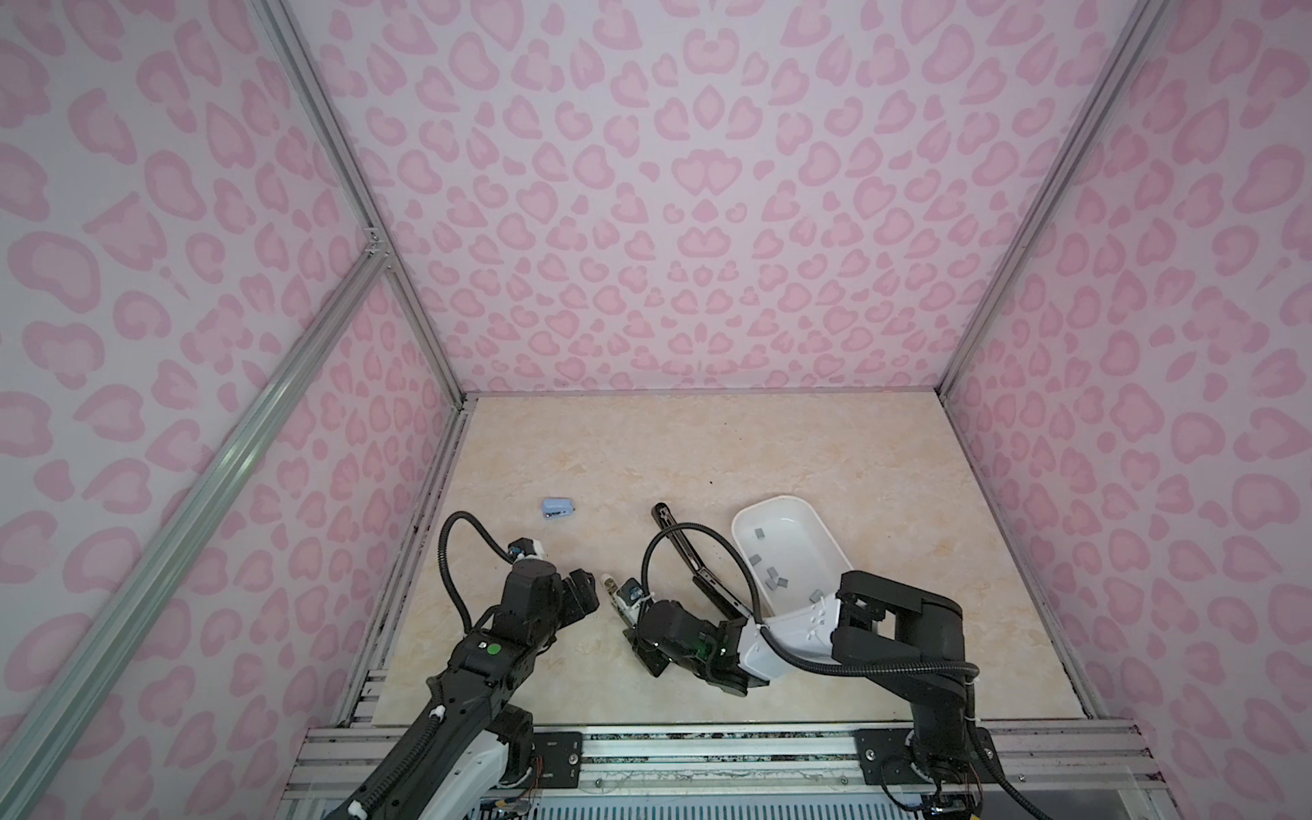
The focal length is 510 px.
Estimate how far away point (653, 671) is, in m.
0.78
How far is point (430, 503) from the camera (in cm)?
107.3
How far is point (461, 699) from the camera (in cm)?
54.0
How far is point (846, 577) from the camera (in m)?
0.53
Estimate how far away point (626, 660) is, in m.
0.84
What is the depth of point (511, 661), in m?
0.59
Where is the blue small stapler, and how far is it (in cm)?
(553, 508), 100.4 cm
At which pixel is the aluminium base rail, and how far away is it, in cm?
(616, 758), 75.9 cm
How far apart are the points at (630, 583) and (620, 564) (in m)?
0.20
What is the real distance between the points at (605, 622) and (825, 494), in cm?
50.7
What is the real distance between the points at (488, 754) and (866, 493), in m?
0.81
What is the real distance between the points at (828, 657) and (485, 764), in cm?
41.8
